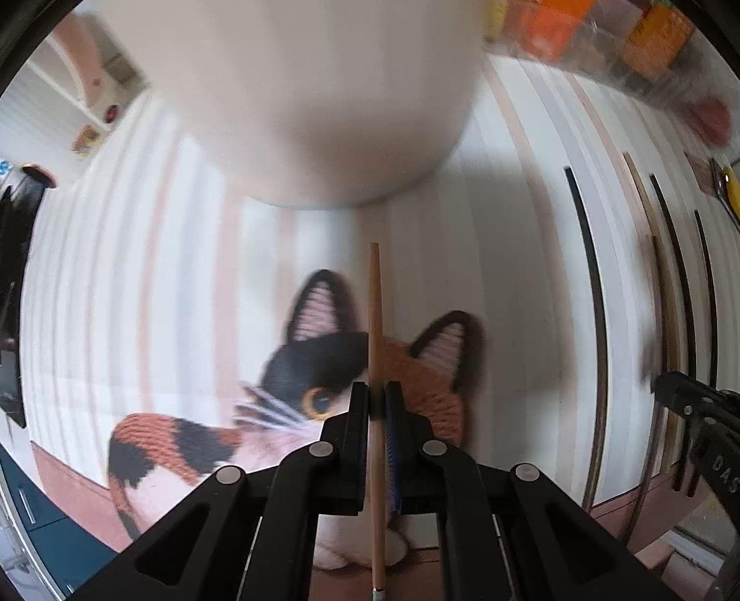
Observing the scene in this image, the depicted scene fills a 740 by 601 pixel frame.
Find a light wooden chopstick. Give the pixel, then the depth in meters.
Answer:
(374, 317), 0.134 meters

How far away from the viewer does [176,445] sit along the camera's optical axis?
5.39 inches

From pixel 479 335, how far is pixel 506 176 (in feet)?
0.32

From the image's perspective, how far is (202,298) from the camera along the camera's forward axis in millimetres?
151

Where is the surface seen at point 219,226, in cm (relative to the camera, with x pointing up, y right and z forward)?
(4.5, -9.0, 15.8)

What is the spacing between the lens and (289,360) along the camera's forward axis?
0.14 m

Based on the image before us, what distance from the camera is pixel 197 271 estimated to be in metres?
0.15

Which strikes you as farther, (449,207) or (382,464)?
(449,207)

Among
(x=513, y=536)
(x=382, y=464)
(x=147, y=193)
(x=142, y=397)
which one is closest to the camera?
(x=513, y=536)

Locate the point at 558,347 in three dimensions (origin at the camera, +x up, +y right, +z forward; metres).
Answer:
(-0.024, 0.101, 0.135)

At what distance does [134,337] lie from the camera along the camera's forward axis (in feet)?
0.49

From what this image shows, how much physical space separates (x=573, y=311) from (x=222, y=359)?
0.19 m

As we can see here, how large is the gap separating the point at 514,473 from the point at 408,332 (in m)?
0.09

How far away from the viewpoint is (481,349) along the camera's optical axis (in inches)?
5.43

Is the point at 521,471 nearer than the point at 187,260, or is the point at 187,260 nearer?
the point at 521,471

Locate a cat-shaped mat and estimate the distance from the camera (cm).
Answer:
(323, 366), 14.1 cm

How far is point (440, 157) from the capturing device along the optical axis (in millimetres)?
152

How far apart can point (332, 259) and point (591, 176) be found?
18.1 cm

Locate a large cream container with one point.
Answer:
(314,93)

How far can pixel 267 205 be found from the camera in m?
0.16
